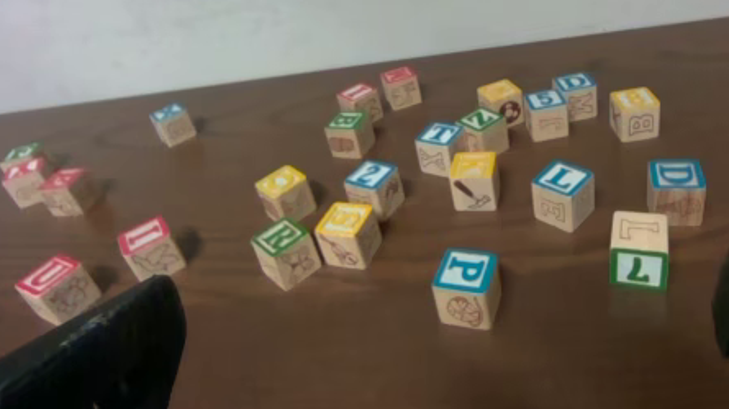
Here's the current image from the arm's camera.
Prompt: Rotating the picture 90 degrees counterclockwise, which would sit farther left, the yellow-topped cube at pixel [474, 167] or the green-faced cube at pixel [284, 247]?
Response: The yellow-topped cube.

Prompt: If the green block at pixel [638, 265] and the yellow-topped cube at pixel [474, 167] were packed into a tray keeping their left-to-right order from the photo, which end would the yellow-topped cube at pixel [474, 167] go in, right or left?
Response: Left.

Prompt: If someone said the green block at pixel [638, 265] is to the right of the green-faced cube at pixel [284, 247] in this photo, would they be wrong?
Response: No.

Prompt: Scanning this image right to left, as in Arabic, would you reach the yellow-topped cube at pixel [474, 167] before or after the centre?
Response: Before.

